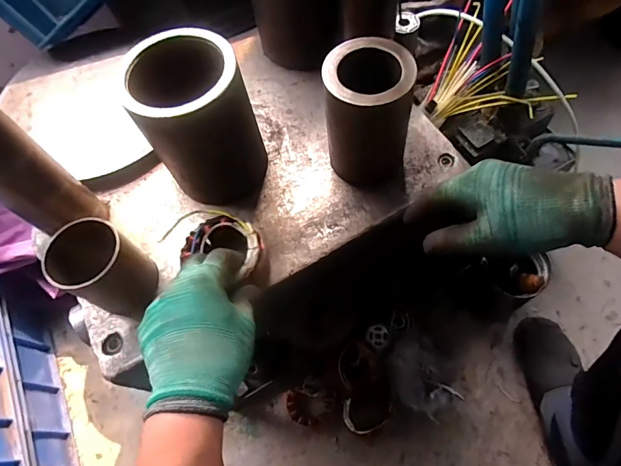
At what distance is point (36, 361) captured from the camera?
2.706 ft

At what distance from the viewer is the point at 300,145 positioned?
1.702 ft

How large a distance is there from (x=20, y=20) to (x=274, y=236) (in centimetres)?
45.1

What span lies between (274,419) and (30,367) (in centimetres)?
47.0

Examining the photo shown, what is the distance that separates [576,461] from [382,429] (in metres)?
0.311

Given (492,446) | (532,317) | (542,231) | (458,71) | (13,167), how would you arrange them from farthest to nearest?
(532,317), (492,446), (458,71), (13,167), (542,231)

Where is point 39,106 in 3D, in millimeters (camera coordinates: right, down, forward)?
(-358, -168, 567)

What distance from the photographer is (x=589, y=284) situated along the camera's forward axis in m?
0.821

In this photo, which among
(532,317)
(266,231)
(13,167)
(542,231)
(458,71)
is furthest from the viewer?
(532,317)

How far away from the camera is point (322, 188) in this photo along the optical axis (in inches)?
19.22

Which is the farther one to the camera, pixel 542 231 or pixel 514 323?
pixel 514 323

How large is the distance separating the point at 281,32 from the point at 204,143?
217 mm

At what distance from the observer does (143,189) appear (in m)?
0.514

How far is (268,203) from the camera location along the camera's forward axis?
0.486 metres

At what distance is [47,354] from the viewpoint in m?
0.864

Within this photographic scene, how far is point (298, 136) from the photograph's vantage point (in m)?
0.527

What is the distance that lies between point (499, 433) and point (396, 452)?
191 millimetres

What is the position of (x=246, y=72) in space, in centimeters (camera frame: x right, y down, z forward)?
(-8.9, -22.8, 59.1)

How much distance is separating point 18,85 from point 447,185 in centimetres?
59.3

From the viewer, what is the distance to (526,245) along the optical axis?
0.311 metres

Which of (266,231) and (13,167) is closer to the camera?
(13,167)

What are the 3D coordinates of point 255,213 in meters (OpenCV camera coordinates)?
(-0.063, -0.023, 0.482)

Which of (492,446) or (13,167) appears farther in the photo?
(492,446)
